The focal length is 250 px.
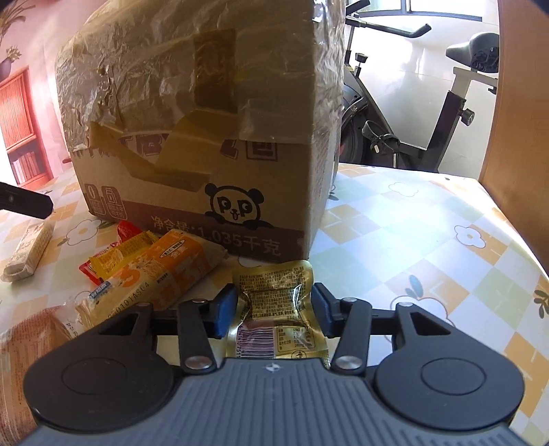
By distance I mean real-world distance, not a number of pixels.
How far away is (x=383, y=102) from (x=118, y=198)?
135.0 cm

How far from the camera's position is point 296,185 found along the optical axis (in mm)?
158

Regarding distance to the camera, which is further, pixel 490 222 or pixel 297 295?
pixel 490 222

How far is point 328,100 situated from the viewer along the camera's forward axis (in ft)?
0.542

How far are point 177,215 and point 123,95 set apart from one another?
114 mm

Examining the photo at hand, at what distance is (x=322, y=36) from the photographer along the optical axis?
12.0cm

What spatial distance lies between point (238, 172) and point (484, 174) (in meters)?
0.447

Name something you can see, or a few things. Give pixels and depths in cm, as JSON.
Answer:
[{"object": "gold foil packet", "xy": [276, 302], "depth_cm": 13.8}, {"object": "cardboard box", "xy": [212, 137], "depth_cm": 15.5}]

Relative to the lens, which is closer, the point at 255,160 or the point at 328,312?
the point at 328,312

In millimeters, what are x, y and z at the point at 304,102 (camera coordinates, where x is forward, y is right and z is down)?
(128, 17, -67)

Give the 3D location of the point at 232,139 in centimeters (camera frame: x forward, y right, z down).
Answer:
(15.2, -2.5, -5.4)

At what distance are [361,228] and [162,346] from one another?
200mm

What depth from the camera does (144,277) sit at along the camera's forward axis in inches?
6.10

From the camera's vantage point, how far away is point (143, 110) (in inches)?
6.27

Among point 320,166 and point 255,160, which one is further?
point 320,166

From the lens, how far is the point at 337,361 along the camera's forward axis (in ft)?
0.186

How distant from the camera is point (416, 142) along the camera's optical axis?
1053 millimetres

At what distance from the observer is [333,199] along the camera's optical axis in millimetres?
288
